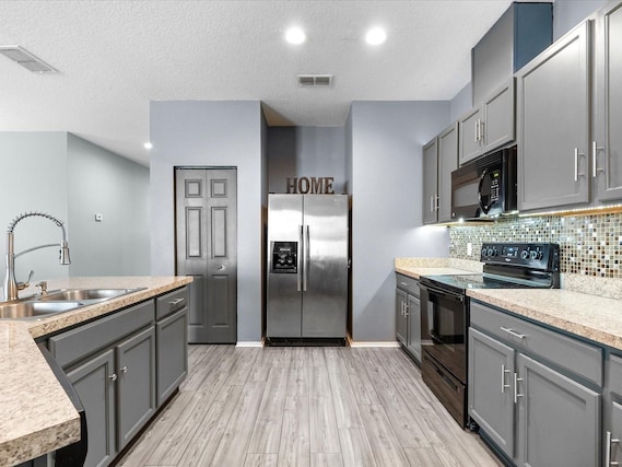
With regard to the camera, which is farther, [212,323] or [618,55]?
[212,323]

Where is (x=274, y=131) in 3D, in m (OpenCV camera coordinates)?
(-0.51, -1.44, 4.74)

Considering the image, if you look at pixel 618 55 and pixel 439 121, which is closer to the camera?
pixel 618 55

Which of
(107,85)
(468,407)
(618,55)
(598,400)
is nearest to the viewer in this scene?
(598,400)

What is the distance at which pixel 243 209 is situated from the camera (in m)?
3.85

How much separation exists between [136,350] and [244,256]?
1997mm

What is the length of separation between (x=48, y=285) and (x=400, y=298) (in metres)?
3.04

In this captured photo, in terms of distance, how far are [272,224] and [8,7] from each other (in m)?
2.62

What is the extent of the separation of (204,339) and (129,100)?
2903 mm

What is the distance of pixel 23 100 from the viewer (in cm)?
389

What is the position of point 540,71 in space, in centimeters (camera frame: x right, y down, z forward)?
(130, -92, 187)

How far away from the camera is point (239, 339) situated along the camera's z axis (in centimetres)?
383

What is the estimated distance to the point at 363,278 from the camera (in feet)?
12.4

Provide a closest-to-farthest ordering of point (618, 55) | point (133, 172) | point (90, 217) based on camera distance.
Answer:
point (618, 55)
point (90, 217)
point (133, 172)

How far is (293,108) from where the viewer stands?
4069mm

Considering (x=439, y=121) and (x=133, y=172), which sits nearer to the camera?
(x=439, y=121)

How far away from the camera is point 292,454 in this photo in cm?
189

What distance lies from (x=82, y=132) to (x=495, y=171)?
5.68m

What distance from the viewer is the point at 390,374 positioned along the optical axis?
299 centimetres

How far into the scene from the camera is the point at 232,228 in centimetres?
392

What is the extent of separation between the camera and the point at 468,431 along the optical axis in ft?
6.85

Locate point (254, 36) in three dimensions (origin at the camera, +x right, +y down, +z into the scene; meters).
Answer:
(-0.44, -1.54, 2.63)

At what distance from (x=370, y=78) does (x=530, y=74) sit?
5.32 ft
